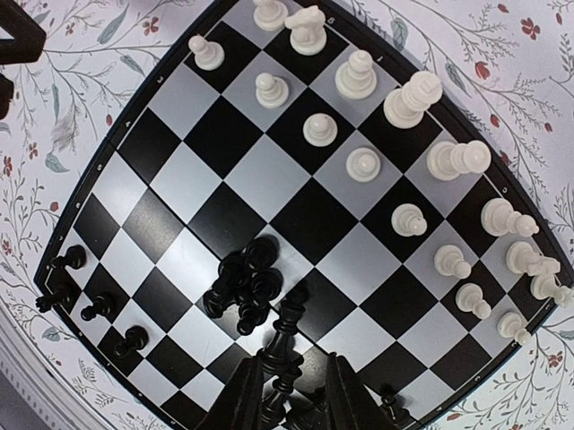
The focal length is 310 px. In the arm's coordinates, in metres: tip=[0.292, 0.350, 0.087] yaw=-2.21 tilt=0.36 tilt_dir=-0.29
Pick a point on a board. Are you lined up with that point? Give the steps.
Board: at (269, 175)
Going straight down, the gripper lands at: (305, 308)
Gap right in the image ≈ -0.017 m
Gap up in the image ≈ 0.065 m
Image right, in the arm's axes = (cos(yaw), sin(yaw)) = (cos(-2.21), sin(-2.21)) = (-0.597, -0.803)
Image up, in the arm's axes = (-sin(yaw), cos(yaw)) = (0.803, -0.597)
Move = gap right × image right + gap up × image up = -0.017 × (-0.597, -0.803) + 0.065 × (0.803, -0.597) = (0.062, -0.025) m
Target = tip + move = (0.292, 0.350) + (0.062, -0.025) = (0.354, 0.325) m
Distance to move = √(0.062² + (-0.025)²) = 0.067 m
Lined up (within 0.02 m)? 0.067 ≥ 0.02, so no
